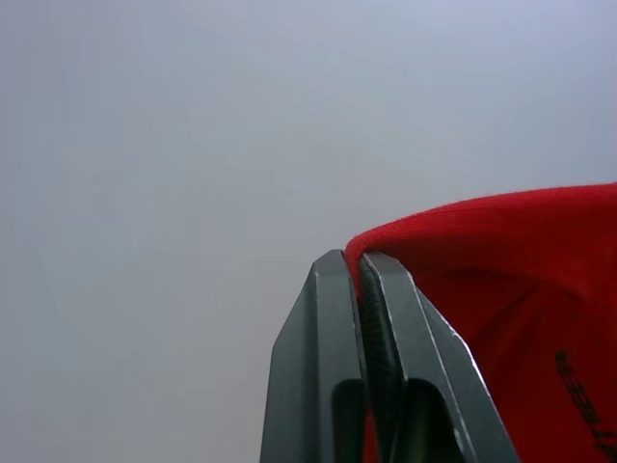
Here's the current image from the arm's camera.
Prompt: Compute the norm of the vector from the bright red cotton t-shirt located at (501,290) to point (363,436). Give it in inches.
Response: Roughly 2.8 inches in a straight line.

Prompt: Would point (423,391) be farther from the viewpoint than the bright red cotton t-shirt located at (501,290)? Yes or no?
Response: No.

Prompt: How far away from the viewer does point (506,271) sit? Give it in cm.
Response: Its depth is about 10.6 centimeters.

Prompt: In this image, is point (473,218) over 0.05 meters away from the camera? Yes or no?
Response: Yes.

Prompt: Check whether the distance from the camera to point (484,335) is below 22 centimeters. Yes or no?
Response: Yes.

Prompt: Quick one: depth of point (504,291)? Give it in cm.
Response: It's 11.2 centimeters away.

